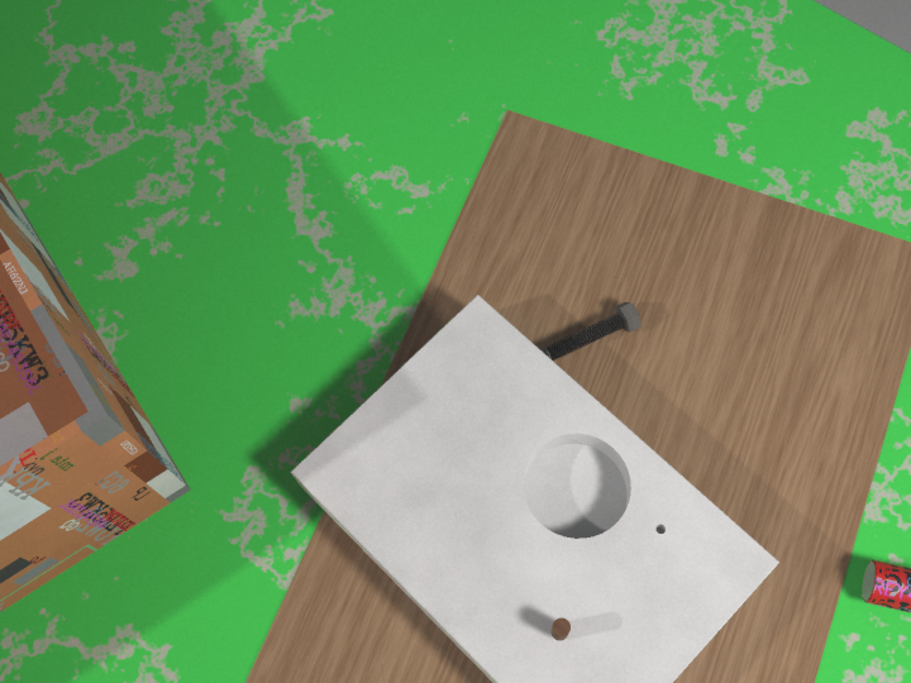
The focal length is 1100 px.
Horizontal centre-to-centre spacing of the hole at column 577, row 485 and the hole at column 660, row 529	4 cm
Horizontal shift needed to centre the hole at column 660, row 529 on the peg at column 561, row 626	6 cm
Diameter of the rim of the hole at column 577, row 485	5 cm
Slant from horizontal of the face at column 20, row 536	90 deg
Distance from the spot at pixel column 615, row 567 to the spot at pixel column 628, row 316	12 cm
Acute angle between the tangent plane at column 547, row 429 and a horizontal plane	0 deg
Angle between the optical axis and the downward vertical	21 deg
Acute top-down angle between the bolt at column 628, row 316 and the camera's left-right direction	26 deg
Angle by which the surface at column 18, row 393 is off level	0 deg
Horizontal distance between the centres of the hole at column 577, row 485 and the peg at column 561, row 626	6 cm
